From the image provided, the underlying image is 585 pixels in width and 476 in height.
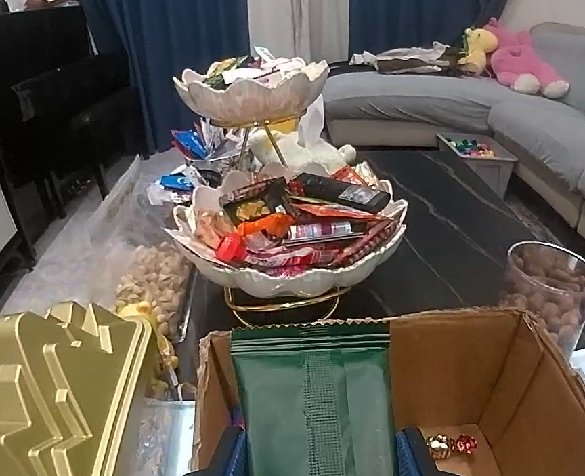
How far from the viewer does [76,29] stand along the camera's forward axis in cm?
208.5

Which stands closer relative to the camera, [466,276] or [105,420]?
[105,420]

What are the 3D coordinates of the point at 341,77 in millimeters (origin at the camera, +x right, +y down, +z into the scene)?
(218, -778, 1890)

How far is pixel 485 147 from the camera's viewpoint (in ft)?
5.52

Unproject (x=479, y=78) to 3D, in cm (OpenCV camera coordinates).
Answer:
(97.9, -91.9, 200.7)

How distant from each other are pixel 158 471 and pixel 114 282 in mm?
216

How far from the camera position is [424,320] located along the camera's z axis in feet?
0.88

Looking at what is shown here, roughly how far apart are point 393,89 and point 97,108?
1.37 meters

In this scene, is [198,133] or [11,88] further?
[11,88]

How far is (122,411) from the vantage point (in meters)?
0.27

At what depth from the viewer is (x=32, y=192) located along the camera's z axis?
1.62m

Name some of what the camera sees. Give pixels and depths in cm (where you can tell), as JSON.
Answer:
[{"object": "open cardboard box", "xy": [550, 407], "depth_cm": 22.8}, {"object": "gold-wrapped candy", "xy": [438, 444]}, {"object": "gold-lidded container", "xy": [63, 421], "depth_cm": 23.3}, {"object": "dark green snack packet", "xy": [320, 455], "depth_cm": 10.3}]

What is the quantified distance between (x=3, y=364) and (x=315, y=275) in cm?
28.3

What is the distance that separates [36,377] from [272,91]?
1.193ft

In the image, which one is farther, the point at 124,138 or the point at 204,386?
the point at 124,138

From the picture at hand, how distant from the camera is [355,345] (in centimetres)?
13.0

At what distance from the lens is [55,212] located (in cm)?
186.1

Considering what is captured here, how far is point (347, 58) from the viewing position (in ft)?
7.90
